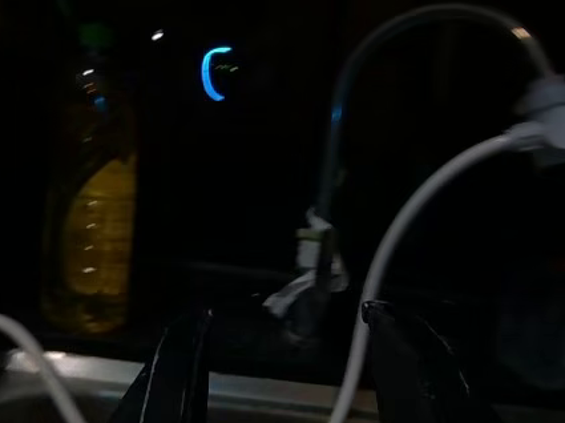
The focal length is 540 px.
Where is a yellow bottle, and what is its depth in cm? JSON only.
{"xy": [93, 186], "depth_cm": 46.5}
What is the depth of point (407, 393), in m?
0.083
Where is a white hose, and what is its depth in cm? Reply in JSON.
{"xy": [507, 142], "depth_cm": 34.9}
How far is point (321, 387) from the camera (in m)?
0.444
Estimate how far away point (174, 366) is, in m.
0.085
